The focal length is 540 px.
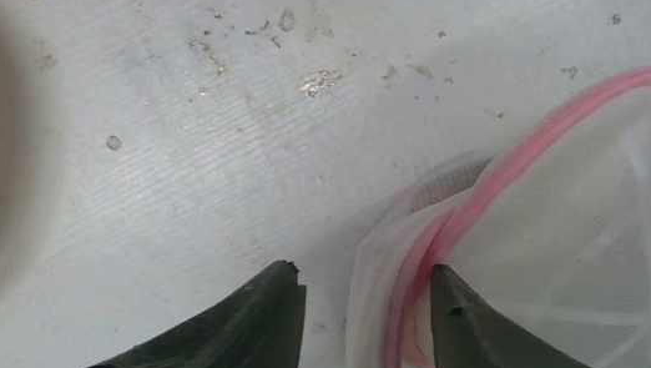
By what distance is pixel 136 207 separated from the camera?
0.266m

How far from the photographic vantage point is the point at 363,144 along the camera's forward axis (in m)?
0.268

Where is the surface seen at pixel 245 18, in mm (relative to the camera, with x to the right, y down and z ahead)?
(-37, -78, 266)

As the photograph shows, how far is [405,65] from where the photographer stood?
0.880 ft

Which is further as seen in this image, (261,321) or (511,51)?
(511,51)

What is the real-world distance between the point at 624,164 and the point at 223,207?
180 mm

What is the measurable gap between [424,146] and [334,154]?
0.045 m

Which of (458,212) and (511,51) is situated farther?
(511,51)

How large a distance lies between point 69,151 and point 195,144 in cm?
5.7

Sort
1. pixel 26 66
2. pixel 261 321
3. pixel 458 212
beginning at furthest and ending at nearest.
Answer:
1. pixel 26 66
2. pixel 458 212
3. pixel 261 321

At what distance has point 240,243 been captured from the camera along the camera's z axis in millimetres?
267

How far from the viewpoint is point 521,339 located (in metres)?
0.086

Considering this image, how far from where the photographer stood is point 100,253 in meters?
0.266

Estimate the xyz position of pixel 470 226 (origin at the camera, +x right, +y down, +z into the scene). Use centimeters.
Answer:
(4.2, 1.2, 15.1)

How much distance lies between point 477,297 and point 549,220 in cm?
5.8

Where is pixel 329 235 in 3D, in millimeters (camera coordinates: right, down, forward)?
(3, 26, 269)

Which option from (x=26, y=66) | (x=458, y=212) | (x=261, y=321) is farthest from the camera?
(x=26, y=66)

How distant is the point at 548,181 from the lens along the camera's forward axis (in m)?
0.151

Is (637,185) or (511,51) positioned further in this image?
(511,51)

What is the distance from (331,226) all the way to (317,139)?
0.142ft

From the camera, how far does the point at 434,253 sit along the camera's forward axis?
15.4 centimetres

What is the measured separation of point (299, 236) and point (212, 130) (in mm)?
66

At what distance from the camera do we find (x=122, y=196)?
0.265 metres
